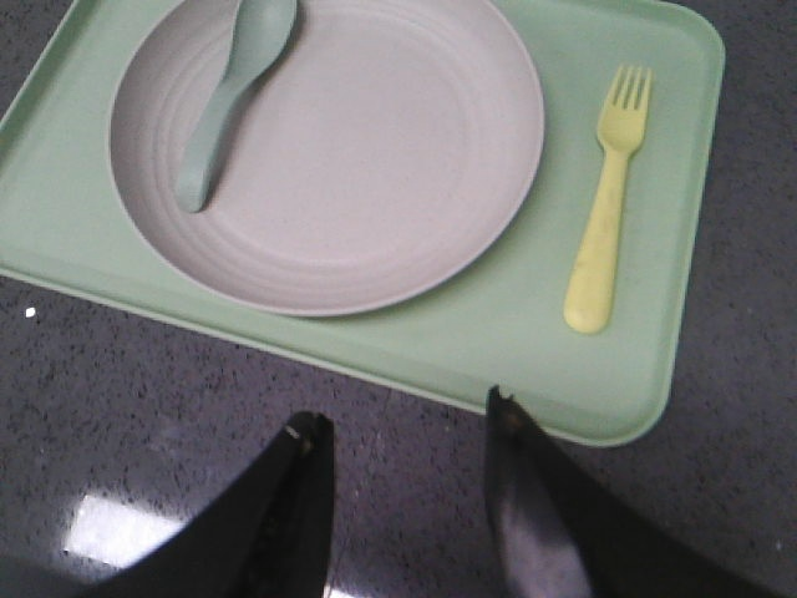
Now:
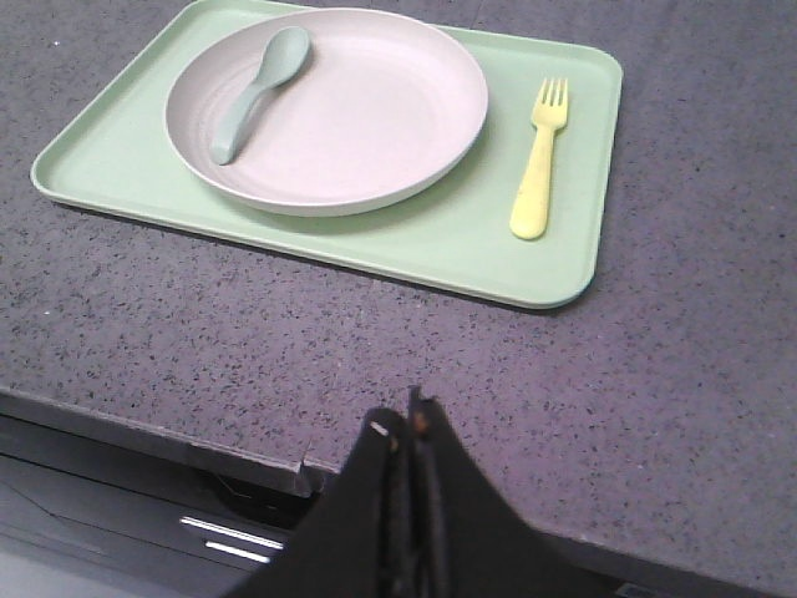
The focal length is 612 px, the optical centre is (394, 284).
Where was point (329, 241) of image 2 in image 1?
[334, 330]
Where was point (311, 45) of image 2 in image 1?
[300, 4]
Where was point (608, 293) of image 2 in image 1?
[681, 415]
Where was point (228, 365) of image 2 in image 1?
hidden
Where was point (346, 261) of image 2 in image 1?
[357, 366]
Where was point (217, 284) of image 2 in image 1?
[199, 393]
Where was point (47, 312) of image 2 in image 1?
[0, 433]
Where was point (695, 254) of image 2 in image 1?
[793, 356]
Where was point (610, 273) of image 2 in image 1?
[685, 381]
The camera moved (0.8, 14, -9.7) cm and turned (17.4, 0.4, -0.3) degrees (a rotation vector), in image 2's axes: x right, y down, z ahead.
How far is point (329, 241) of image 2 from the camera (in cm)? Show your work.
Same point in image 1: (334, 330)
Lens distortion: small
With the camera's turn undone = (334, 330) rotated by (-17.4, -0.4, 0.3) degrees = (324, 527)
Parallax in y = 527 - 241 = 286 px
Pixels from centre = 527 - 284 = 243 px
Depth = (focal length × move down - pixels from centre × move ahead) / parallax = (612 × 14 - 243 × (-9.7)) / 286 = (8568 - (-2357.1)) / 286 = 10925.1 / 286 = 38.2 cm
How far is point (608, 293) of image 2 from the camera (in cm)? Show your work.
Same point in image 1: (681, 415)
Lens distortion: small
With the camera's turn undone = (681, 415) rotated by (-17.4, -0.4, 0.3) degrees = (710, 631)
Parallax in y = 631 - 293 = 338 px
Pixels from centre = 631 - 284 = 347 px
Depth = (focal length × move down - pixels from centre × move ahead) / parallax = (612 × 14 - 347 × (-9.7)) / 338 = (8568 - (-3365.9)) / 338 = 11933.9 / 338 = 35.3 cm
